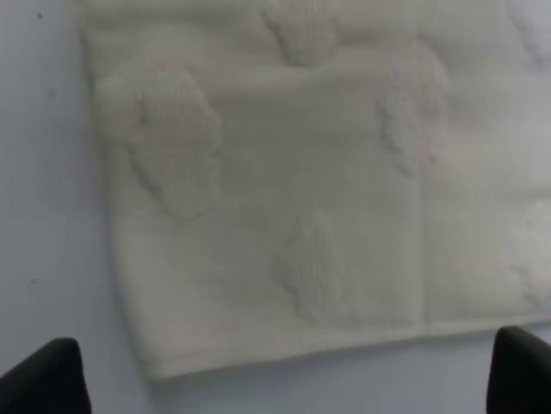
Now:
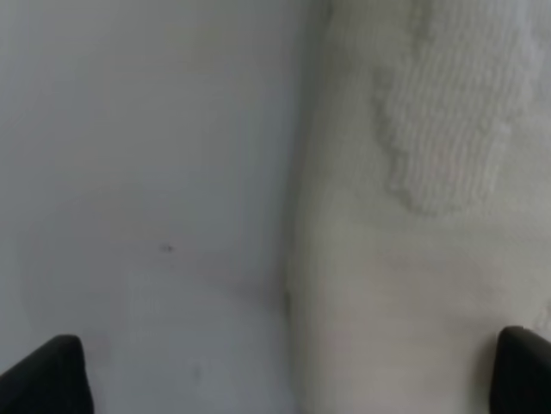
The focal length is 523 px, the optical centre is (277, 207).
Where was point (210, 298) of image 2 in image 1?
[89, 296]
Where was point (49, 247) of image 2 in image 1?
out of view
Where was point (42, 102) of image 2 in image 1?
out of view
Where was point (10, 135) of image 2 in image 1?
out of view
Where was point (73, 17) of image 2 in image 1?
out of view
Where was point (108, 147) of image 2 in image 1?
[2, 212]
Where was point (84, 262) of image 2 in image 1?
[2, 292]
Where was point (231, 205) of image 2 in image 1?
[87, 231]
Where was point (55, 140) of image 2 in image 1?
out of view
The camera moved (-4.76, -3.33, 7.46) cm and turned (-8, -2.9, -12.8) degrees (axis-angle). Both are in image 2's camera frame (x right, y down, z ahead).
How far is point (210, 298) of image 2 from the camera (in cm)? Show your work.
In image 1: (89, 296)
Lens distortion: small
Corrected for the turn = (89, 296) rotated by (8, 2.9, 12.8) degrees = (113, 182)
Parallax in y = 182 - 298 = -116 px
Pixels from centre = 182 - 207 = -25 px
Depth = (focal length × move down - pixels from centre × move ahead) / parallax = (523 × (-3.33) - (-25) × 7.46) / (-116) = (-1741.59 - (-186.5)) / (-116) = -1555.09 / (-116) = 13.4 cm
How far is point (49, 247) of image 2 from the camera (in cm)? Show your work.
In image 1: out of view, so can't triangulate
Depth by eye ≈ 13.5 cm
